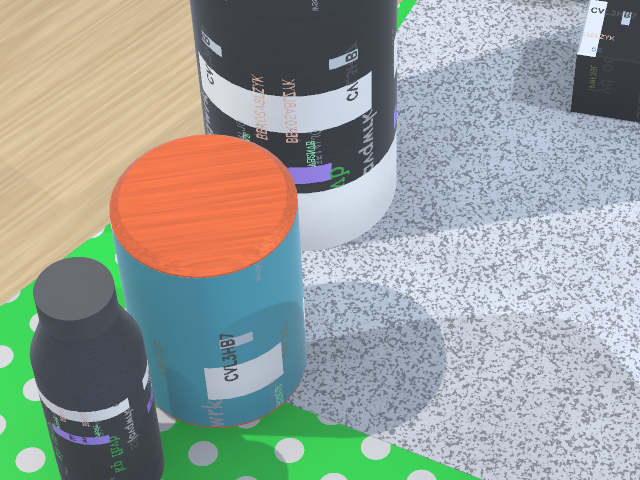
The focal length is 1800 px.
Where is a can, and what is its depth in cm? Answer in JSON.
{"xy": [213, 276], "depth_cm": 68.1}
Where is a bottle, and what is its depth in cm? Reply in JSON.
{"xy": [93, 376], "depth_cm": 67.3}
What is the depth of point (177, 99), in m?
2.21
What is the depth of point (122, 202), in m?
0.70
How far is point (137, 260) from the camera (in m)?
0.69
